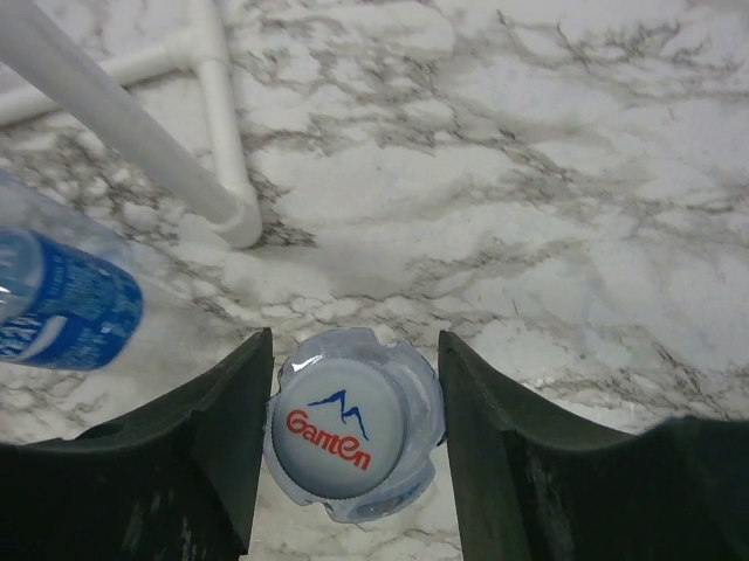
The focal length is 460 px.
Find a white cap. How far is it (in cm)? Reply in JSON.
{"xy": [339, 415], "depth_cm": 11.6}
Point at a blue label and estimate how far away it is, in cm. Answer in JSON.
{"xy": [84, 314], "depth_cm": 23.2}
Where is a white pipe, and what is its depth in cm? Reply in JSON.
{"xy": [35, 47], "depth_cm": 17.3}
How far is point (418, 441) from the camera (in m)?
0.123
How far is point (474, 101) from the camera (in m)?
0.385
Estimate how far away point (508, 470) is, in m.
0.067
